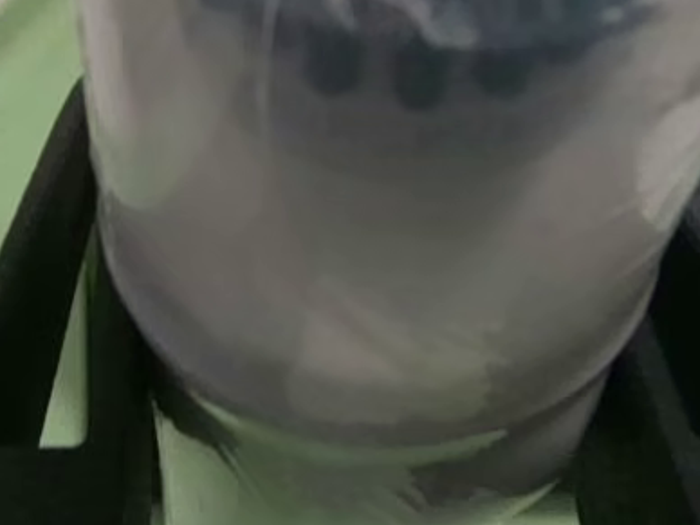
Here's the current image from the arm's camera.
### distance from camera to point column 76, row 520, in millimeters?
approx. 102 mm

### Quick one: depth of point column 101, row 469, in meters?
approx. 0.106 m

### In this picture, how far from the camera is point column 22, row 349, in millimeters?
approx. 117 mm

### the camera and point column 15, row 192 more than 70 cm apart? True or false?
false

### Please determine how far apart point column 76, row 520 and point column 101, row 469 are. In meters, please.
approx. 0.006 m

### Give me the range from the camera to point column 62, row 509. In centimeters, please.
approx. 10.2 cm

